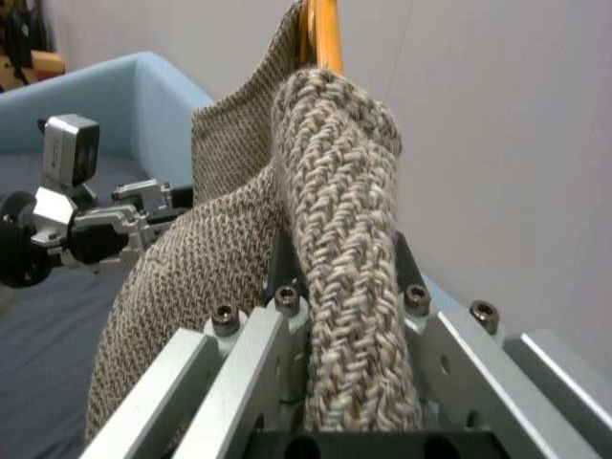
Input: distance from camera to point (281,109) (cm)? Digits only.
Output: 12.3
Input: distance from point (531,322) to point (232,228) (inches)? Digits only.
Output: 24.7
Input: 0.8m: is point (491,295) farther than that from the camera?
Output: No
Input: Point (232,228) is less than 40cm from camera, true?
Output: Yes
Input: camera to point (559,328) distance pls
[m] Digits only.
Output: 0.535
